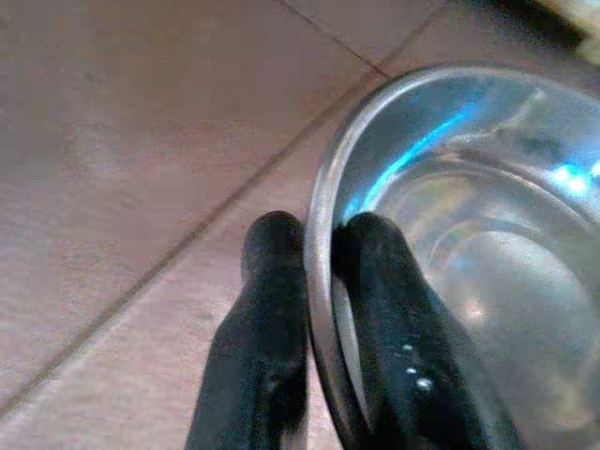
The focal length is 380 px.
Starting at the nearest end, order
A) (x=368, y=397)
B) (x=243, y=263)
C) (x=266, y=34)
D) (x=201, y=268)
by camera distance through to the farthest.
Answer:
(x=368, y=397)
(x=243, y=263)
(x=201, y=268)
(x=266, y=34)

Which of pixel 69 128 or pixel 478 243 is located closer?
pixel 69 128

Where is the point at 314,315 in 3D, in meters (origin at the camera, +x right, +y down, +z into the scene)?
(0.002, 0.019, 0.077)

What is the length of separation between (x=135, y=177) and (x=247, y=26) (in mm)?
88

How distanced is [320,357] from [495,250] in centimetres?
10.1

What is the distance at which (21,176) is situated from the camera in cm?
10.8

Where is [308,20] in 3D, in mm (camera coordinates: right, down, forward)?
(2, -95, 176)

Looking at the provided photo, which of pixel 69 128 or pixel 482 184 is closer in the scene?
pixel 69 128

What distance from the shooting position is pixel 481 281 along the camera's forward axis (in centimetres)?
13.4

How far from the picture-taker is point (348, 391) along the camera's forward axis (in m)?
0.07

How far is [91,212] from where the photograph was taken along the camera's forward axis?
0.11 metres

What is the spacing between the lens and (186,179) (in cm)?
12.1

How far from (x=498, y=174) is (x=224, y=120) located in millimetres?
110

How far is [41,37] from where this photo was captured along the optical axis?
130mm

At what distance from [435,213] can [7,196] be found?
138mm

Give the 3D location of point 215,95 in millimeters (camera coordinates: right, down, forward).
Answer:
(-33, -48, 140)

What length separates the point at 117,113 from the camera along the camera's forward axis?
0.12 m

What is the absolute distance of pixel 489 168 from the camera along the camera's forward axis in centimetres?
15.2

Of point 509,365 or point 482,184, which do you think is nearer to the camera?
point 509,365

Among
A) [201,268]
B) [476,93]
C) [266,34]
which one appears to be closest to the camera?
[201,268]

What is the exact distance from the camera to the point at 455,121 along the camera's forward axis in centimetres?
14.0

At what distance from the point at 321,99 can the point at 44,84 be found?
0.10 metres
